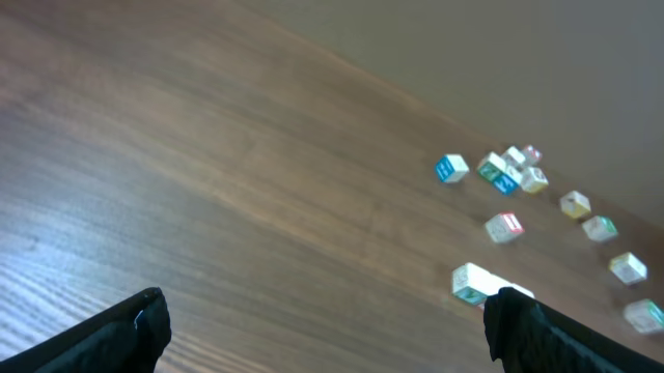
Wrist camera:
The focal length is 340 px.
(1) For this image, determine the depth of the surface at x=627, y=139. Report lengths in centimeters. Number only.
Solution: 57.8
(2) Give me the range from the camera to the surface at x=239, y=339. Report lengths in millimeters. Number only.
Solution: 273
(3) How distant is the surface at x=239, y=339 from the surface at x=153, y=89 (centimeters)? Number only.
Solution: 30.1
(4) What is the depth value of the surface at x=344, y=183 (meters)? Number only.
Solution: 0.423
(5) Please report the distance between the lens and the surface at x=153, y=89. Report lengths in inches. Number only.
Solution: 15.5
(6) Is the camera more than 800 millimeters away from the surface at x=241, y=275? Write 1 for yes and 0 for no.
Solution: 0
